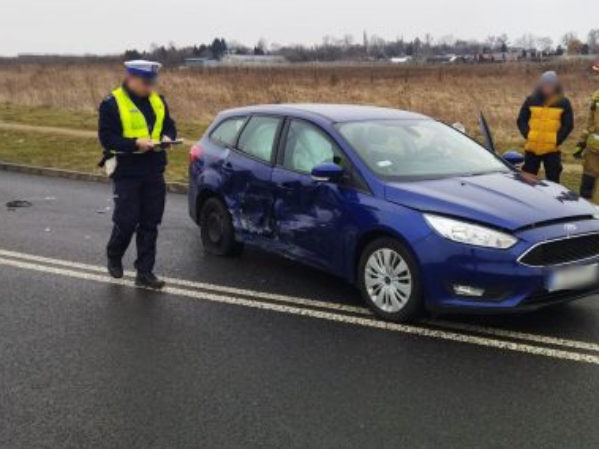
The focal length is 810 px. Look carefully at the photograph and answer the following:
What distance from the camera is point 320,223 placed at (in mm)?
6203

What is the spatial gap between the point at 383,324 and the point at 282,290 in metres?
1.25

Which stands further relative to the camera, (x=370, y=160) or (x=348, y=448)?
(x=370, y=160)

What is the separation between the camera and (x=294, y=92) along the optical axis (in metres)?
30.8

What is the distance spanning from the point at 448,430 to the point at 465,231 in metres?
1.63

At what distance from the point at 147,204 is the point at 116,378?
2.37 m

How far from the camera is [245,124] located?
7.57 m

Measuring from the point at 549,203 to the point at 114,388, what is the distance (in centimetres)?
310

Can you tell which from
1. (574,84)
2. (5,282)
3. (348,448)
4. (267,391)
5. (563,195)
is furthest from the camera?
(574,84)

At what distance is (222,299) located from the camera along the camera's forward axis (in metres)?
6.40

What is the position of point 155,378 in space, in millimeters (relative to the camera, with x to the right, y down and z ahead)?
(-830, 895, 4787)

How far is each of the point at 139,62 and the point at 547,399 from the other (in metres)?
4.09

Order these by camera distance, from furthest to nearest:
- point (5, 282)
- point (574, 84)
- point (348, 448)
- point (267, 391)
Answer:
point (574, 84), point (5, 282), point (267, 391), point (348, 448)

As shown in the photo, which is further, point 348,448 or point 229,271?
point 229,271

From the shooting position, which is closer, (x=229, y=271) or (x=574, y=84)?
(x=229, y=271)

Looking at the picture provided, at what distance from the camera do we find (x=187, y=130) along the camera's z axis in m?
20.2

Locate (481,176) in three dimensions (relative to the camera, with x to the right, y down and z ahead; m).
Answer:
(1.40, -0.37, 6.13)

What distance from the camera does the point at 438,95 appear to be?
27.4 metres

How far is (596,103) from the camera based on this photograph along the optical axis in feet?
29.3

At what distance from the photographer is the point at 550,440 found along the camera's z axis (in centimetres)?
380

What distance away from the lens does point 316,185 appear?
248 inches

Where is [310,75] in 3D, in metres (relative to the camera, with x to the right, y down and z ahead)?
(0.59, -7.82, 42.34)

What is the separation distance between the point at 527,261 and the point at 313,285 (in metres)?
2.18
